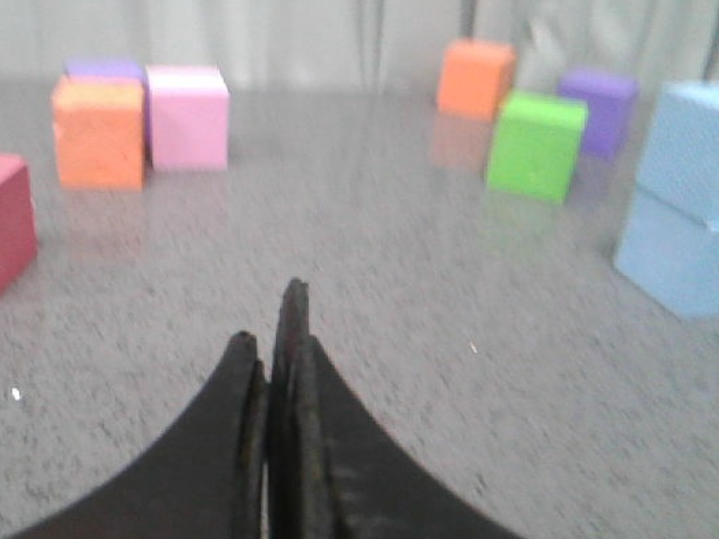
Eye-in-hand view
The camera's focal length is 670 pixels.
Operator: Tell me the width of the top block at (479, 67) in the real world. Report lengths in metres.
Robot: I'd say 0.071 metres.
